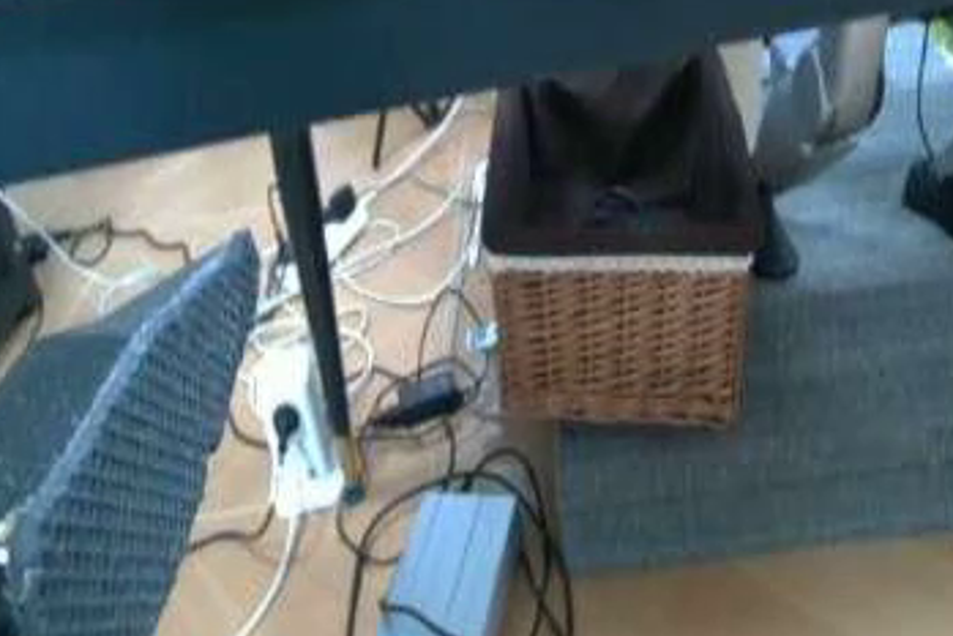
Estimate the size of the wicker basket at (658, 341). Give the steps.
Real size ~ 28.8 cm
Opposite edges: (502, 340), (743, 342)
Apparent size = sqrt((743 - 502)**2 + (342 - 340)**2) = 241 px
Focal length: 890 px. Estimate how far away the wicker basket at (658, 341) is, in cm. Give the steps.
Depth = focal length * real size / apparent size = 890 * 28.8 / 241 = 106.4 cm
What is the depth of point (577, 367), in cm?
108.3
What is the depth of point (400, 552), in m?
1.196
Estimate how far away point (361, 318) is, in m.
1.622
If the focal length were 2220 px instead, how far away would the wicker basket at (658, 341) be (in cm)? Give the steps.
Depth = focal length * real size / apparent size = 2220 * 28.8 / 241 = 265.3 cm
